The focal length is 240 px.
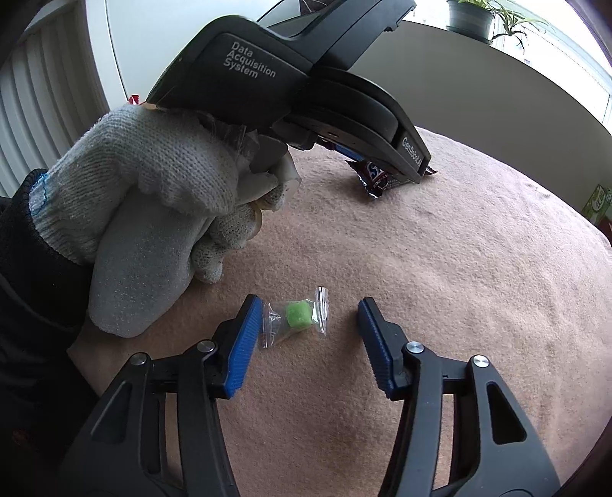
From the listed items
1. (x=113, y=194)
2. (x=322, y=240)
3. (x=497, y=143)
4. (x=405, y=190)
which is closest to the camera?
(x=113, y=194)

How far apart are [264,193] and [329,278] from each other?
0.206 ft

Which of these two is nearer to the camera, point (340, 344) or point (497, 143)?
point (340, 344)

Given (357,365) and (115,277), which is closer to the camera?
(115,277)

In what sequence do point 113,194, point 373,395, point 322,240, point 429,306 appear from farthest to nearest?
point 322,240 → point 429,306 → point 373,395 → point 113,194

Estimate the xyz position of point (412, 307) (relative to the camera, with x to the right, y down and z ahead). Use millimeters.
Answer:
(60, 38, 121)

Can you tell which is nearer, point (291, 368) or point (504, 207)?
point (291, 368)

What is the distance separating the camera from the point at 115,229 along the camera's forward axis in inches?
2.79

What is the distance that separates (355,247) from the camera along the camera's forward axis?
0.15m

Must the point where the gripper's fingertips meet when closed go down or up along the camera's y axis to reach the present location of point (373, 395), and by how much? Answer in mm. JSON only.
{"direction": "down", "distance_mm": 38}

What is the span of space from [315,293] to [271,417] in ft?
0.24

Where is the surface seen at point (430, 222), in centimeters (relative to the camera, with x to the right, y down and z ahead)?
(9.5, -1.5, 16.2)

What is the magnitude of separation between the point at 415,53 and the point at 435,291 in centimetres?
69.6

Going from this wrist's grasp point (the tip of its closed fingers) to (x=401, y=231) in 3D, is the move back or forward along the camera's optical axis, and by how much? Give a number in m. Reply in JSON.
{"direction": "forward", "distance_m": 0.030}

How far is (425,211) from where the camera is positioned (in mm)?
170

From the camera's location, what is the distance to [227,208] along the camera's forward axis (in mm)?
80

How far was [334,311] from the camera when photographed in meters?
0.12

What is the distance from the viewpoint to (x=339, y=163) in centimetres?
21.1

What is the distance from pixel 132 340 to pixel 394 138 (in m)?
0.18

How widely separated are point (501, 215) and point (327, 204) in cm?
17.0

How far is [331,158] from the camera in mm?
216

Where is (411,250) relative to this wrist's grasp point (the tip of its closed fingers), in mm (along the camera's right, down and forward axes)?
(69, -30, 19)

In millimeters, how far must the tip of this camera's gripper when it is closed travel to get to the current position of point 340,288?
20

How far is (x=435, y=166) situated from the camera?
209 mm

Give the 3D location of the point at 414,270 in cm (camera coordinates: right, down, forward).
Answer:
(6.8, 1.8, 13.7)

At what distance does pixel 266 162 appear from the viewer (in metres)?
0.11

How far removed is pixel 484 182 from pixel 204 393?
284 millimetres
